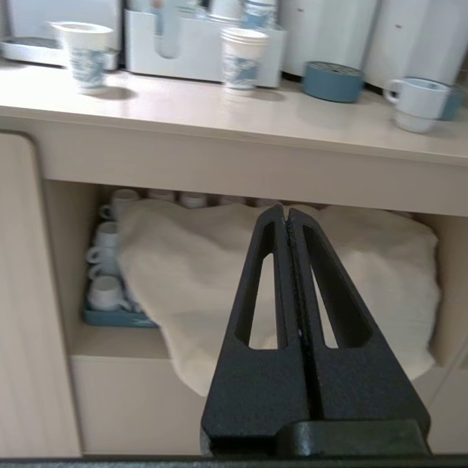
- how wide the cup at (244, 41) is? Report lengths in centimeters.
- 6.3 centimeters
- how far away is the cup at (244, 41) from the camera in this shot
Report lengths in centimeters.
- 70.3 centimeters
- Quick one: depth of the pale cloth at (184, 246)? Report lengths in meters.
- 0.885 meters
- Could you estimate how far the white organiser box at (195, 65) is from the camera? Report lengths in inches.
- 30.7 inches
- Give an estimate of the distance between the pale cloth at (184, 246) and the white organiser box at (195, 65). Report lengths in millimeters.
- 350 millimeters
